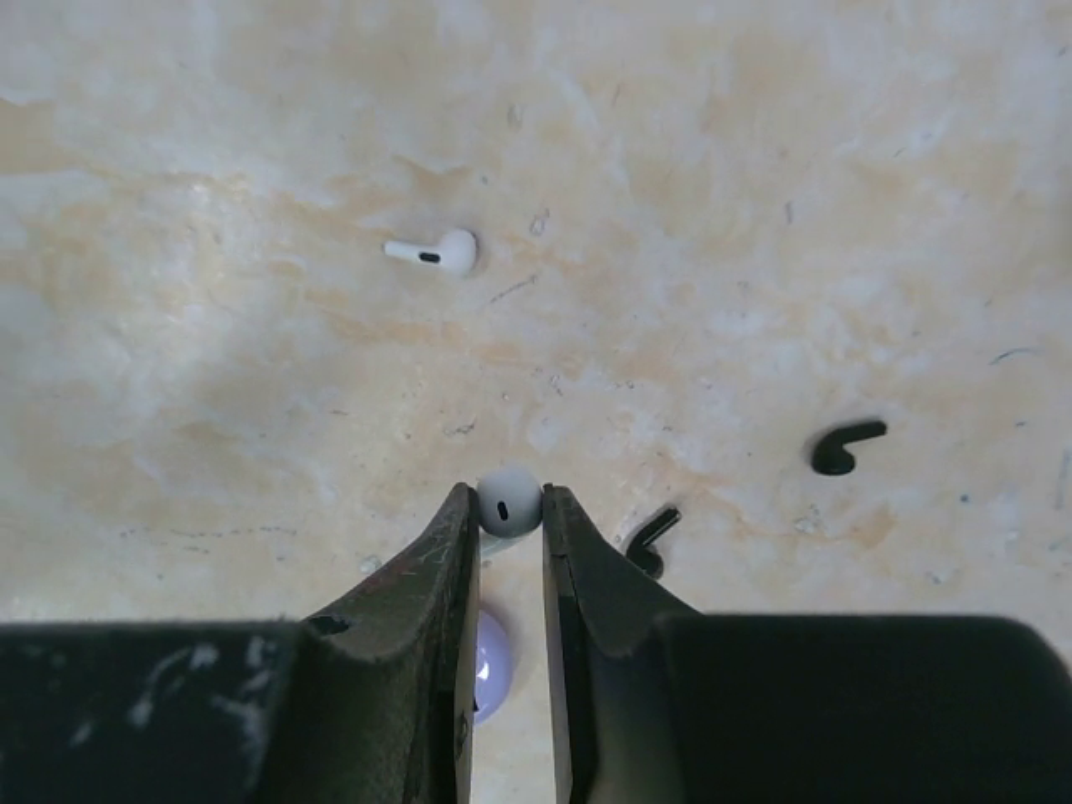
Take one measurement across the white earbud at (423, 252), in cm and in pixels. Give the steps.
Real size ≈ 3.3 cm
Edges: (384, 252), (476, 252)
Size in pixels = 476 − 384 = 92 px
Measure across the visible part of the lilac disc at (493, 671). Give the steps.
Real size ≈ 3.5 cm
Edges: (491, 715), (496, 621)
Size in pixels = √((496 − 491)² + (715 − 621)²) = 94 px
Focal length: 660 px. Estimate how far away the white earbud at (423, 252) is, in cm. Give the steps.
Depth = focal length × real size ÷ size in pixels = 660 × 3.3 ÷ 92 = 23.7 cm
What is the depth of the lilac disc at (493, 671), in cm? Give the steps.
Depth = focal length × real size ÷ size in pixels = 660 × 3.5 ÷ 94 = 24.6 cm
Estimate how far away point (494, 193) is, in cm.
23.6
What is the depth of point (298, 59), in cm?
22.9
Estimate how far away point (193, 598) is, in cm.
25.8
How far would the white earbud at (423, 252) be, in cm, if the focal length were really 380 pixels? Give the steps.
Depth = focal length × real size ÷ size in pixels = 380 × 3.3 ÷ 92 = 13.6 cm
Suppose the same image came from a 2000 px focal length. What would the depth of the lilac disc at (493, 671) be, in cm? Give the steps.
Depth = focal length × real size ÷ size in pixels = 2000 × 3.5 ÷ 94 = 74.5 cm
